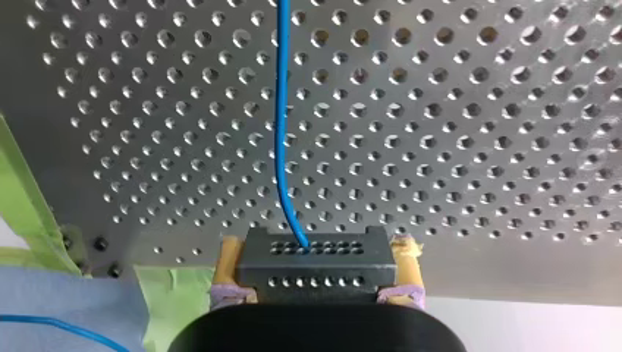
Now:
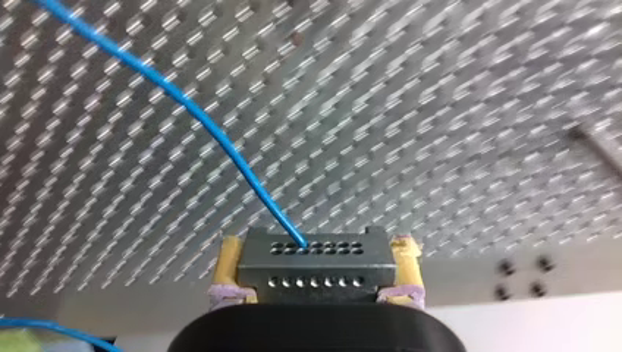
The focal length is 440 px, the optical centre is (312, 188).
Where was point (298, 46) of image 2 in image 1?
out of view
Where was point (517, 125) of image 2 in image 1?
out of view
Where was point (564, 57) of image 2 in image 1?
out of view
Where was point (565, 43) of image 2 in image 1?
out of view
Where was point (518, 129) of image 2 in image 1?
out of view
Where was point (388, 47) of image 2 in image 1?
out of view
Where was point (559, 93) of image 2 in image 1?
out of view
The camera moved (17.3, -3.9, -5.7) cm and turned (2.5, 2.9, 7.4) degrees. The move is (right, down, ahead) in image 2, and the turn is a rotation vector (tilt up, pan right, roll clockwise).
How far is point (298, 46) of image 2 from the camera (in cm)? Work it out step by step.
In image 1: out of view, so can't triangulate
Depth ≈ 24.5 cm
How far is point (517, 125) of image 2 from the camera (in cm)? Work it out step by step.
In image 1: out of view, so can't triangulate
Depth ≈ 27.6 cm
